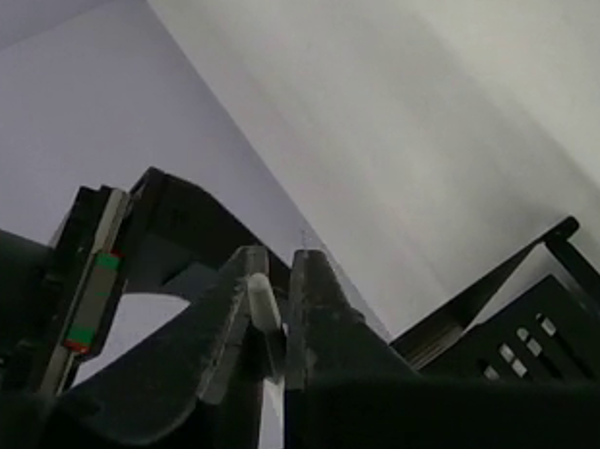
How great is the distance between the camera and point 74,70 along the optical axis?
0.787 metres

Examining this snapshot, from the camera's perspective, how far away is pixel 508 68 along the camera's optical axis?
1.189ft

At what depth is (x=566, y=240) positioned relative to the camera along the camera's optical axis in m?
0.386

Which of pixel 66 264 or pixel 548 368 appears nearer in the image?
pixel 66 264

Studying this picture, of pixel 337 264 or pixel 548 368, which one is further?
pixel 337 264

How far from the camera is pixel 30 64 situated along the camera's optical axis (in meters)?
0.785

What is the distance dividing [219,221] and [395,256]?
0.361m

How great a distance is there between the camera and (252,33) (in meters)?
0.607

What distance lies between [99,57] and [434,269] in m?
0.450

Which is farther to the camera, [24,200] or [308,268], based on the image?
[24,200]

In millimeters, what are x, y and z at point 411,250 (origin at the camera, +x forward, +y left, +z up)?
(561, -82, -19)

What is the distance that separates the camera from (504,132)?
15.40 inches

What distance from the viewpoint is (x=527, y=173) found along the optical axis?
1.289 ft

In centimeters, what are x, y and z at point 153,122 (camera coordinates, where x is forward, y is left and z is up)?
(77.1, 14.9, 10.4)

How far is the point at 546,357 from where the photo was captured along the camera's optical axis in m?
0.356

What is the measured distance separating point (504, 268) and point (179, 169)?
447 mm

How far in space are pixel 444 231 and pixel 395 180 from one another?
50 mm

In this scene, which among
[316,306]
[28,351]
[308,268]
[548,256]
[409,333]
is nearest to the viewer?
[316,306]

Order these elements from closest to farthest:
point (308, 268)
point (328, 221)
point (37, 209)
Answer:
point (308, 268) < point (328, 221) < point (37, 209)

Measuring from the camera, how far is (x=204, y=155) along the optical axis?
29.94 inches

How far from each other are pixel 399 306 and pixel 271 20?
25.5 centimetres

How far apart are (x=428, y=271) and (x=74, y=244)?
1.195 ft

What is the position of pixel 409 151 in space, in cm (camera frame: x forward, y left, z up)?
(48.7, -7.1, 4.7)
